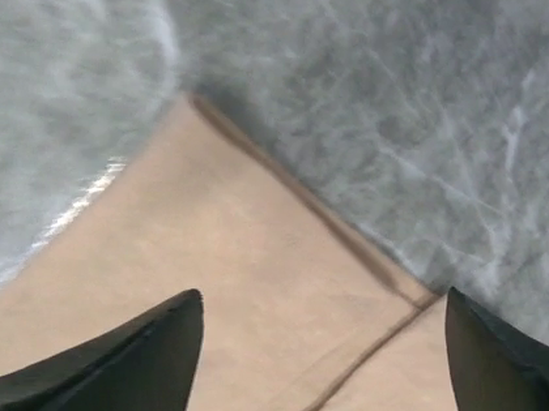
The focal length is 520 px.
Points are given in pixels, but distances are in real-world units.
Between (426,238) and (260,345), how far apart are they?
8.8 centimetres

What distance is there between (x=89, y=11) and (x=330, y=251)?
12.8 centimetres

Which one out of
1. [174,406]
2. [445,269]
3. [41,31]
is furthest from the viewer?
[445,269]

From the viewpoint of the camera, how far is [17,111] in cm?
20.6

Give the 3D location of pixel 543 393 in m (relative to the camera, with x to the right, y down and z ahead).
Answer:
(0.041, 0.029, 0.073)

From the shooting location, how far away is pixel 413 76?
20.3cm

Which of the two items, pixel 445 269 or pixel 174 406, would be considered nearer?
pixel 174 406

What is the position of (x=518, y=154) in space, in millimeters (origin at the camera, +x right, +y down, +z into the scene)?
(103, -22, 209)

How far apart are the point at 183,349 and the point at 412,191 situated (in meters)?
0.12

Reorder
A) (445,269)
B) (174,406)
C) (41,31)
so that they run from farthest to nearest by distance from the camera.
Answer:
(445,269), (41,31), (174,406)

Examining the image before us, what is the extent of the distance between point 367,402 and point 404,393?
0.059 ft

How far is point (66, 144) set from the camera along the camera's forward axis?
20.9cm

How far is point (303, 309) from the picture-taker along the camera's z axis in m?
0.23

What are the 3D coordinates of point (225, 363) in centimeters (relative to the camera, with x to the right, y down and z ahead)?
(-2.2, 7.1, 23.0)

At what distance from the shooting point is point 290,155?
0.21 meters

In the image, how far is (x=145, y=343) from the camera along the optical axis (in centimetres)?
11.0

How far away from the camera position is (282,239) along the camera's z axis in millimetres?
217

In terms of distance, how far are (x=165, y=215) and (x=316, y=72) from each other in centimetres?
8.3

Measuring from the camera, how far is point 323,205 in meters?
0.21

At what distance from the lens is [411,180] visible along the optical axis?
0.695 feet

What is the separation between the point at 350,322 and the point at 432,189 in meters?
0.07

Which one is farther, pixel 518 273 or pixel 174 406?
pixel 518 273
